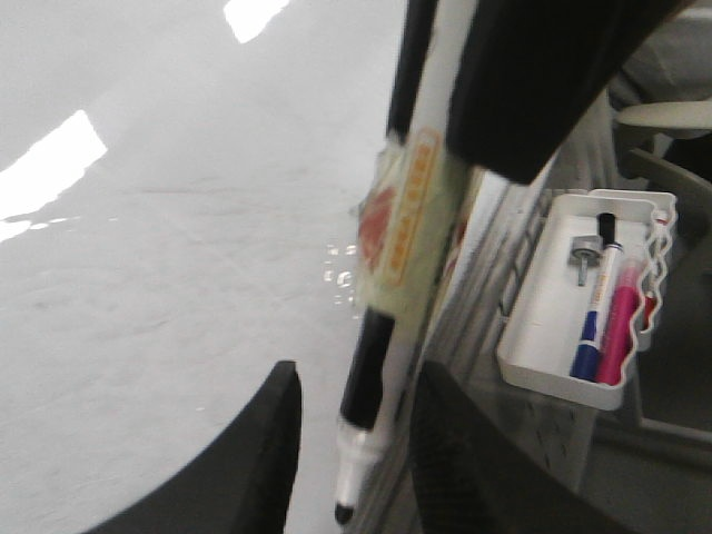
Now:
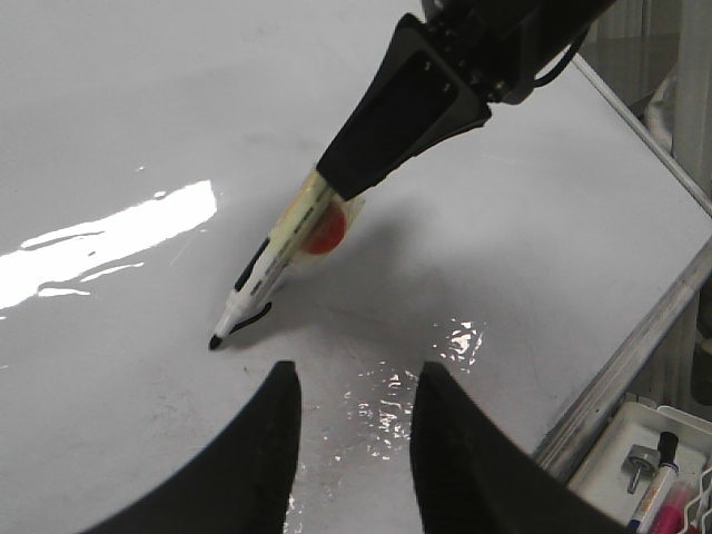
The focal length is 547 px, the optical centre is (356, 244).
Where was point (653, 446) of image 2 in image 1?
[593, 232]
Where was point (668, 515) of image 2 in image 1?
[623, 296]
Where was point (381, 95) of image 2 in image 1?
moved
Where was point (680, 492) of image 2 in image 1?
[629, 268]
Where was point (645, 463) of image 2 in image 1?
[589, 251]
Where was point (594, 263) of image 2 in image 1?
hidden
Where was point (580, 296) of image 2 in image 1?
hidden
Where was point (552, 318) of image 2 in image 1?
hidden
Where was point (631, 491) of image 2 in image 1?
[581, 283]
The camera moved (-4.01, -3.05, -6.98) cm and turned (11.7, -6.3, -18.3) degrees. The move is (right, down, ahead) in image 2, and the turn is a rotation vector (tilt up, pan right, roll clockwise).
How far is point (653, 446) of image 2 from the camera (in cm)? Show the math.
In image 1: (593, 232)
Lens distortion: small
Corrected for the turn = (593, 232) rotated by (-11.7, 6.3, 18.3) degrees = (649, 438)
Shift in y = 438 - 446 = -8 px, too small to triangulate
Depth ≈ 52.3 cm
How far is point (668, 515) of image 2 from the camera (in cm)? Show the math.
In image 1: (623, 296)
Lens distortion: small
Corrected for the turn = (623, 296) rotated by (-11.7, 6.3, 18.3) degrees = (667, 522)
Shift in y = 522 - 515 = 7 px, too small to triangulate
Depth ≈ 45.0 cm
